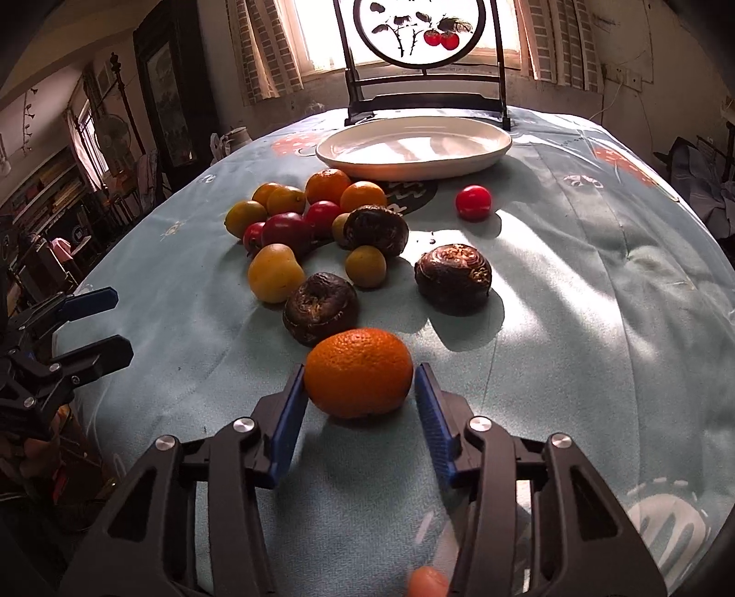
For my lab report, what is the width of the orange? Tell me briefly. For the orange, the width is 4.2 cm.
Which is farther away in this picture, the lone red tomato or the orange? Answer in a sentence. Between the lone red tomato and the orange, the one lying at greater depth is the lone red tomato.
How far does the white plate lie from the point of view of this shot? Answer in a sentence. By my estimate, the white plate is 23.7 cm from the camera.
